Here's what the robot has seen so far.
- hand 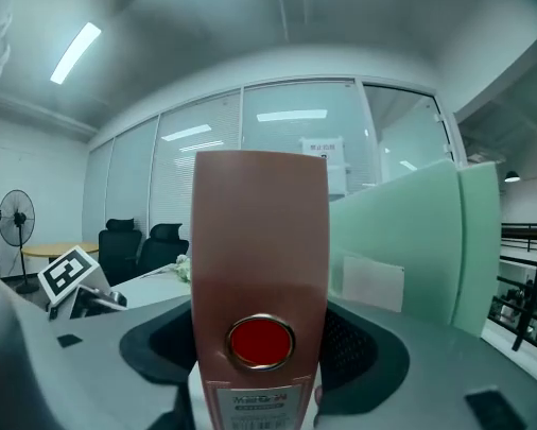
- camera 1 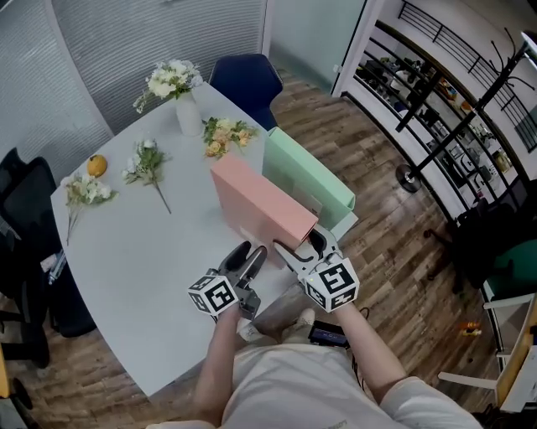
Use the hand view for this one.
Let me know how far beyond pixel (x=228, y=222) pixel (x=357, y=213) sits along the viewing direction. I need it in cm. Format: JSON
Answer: {"estimate_cm": 7.4}
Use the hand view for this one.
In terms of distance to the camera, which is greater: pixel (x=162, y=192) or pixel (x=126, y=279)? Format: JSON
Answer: {"estimate": "pixel (x=162, y=192)"}
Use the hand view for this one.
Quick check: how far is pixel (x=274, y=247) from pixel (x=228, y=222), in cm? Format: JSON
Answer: {"estimate_cm": 2.7}
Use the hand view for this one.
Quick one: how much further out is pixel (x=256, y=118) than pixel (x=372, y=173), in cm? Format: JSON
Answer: {"estimate_cm": 18.8}
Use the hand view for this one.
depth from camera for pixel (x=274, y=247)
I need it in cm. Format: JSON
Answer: {"estimate_cm": 8.2}
